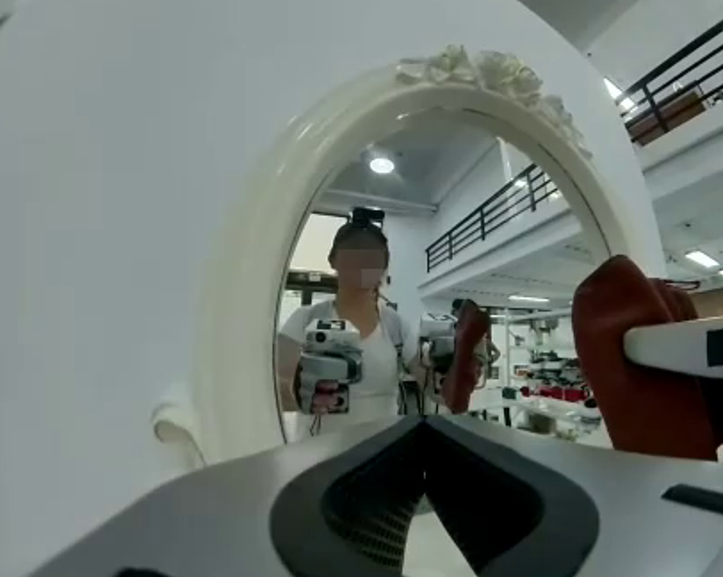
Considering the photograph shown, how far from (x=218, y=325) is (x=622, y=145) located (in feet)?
2.63

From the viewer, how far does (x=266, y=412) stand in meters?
0.18

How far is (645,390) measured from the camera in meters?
0.10

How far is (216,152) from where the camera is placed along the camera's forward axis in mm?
207

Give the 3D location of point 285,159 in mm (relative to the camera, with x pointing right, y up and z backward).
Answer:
(-62, 99, -200)

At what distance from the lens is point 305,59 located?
23.4 cm

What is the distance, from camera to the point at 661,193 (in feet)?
4.28

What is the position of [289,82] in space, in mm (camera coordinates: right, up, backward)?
(-78, 197, -226)

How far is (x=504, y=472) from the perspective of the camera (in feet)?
0.19

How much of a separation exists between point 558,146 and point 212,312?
0.44 m

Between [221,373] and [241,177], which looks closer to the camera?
[221,373]

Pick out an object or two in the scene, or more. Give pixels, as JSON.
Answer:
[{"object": "mirror", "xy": [383, 205]}]

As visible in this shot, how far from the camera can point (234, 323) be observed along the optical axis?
17.7 cm

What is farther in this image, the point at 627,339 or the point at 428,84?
the point at 428,84

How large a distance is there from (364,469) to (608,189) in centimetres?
45.0

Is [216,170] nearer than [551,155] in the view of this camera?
Yes

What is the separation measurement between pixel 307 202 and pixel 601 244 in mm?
404

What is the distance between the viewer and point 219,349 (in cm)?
17.3
